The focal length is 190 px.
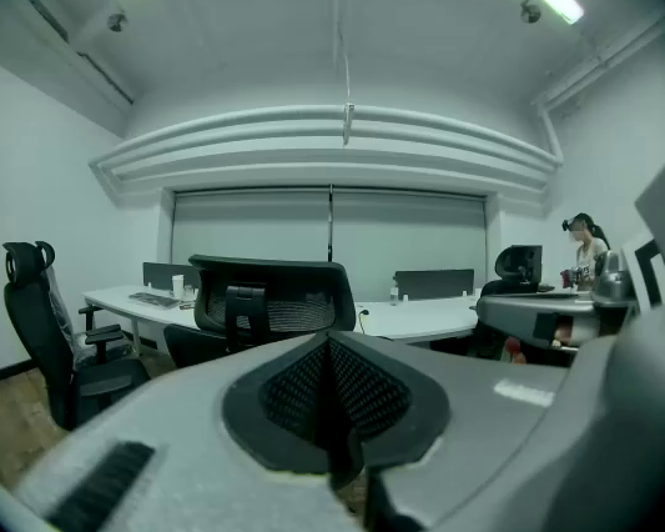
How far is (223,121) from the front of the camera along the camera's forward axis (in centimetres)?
91.9

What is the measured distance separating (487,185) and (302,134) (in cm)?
185.0

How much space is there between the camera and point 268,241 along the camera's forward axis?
169.3 centimetres

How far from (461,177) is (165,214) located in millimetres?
3043

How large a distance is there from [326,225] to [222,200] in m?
1.09

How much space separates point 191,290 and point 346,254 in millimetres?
1335

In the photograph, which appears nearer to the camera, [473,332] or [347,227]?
[473,332]

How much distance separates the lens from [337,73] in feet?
4.38

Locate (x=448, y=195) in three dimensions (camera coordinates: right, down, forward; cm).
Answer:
(121.0, -69.9, 170.6)

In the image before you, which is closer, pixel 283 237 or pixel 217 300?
pixel 217 300

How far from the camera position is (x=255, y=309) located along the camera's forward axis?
9.99 inches

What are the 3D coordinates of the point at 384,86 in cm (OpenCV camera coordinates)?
(57.0, -178.2, 138.6)

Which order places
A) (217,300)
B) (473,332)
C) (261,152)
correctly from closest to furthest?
(217,300) < (473,332) < (261,152)

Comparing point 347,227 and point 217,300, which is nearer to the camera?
point 217,300

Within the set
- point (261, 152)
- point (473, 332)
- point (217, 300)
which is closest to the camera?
point (217, 300)

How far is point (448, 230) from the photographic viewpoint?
173.2 centimetres

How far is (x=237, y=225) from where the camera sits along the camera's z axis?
1.67 m

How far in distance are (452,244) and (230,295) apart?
203.7cm

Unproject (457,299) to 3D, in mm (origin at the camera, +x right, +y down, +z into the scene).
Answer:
(1073, 302, 1484)

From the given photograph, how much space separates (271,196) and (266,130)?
660 millimetres

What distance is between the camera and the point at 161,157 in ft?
4.23

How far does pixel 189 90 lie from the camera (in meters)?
1.23

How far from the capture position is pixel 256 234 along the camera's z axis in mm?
1683
